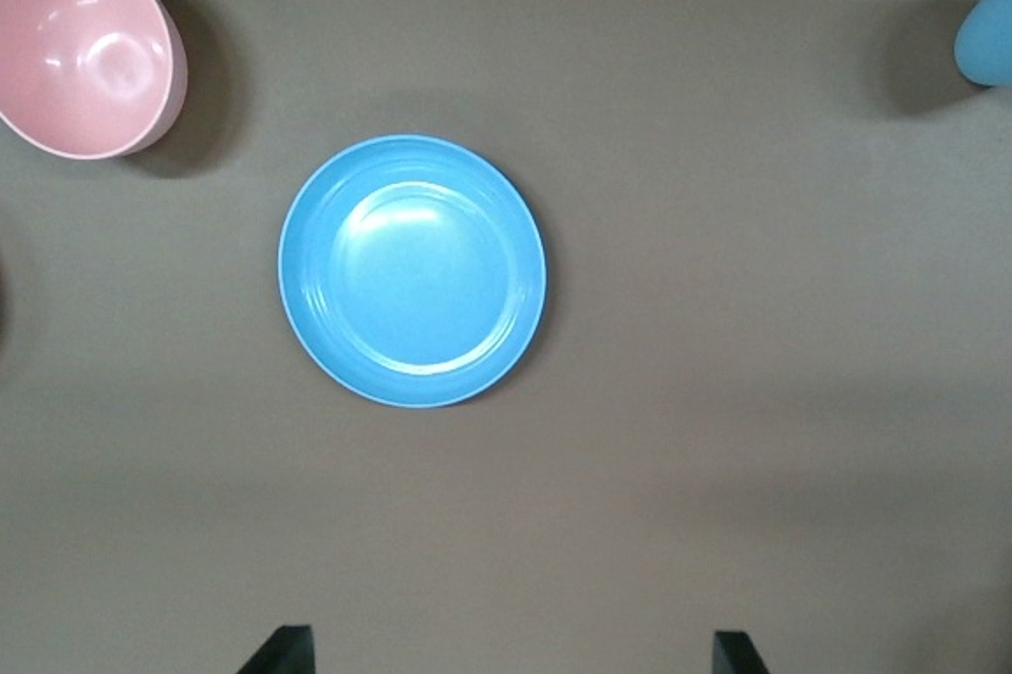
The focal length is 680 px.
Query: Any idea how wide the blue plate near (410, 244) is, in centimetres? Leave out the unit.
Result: 20.0
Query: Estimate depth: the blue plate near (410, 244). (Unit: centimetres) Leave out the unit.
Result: 51.6
